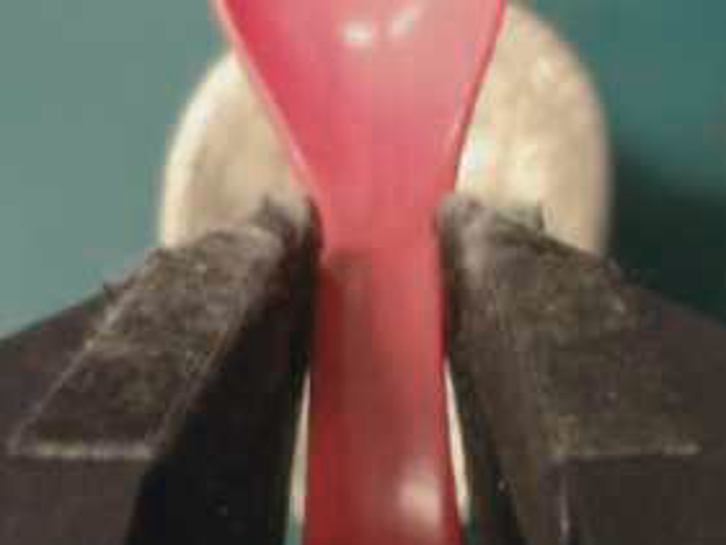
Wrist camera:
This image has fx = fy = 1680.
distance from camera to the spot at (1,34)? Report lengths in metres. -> roughly 0.290 m
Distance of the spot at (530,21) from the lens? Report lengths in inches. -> roughly 9.3 in
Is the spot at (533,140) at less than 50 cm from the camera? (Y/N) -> Y
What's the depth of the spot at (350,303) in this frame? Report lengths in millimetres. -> roughly 160 mm
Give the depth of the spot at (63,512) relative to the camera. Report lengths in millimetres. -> roughly 83 mm
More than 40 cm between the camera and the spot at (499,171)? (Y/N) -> N
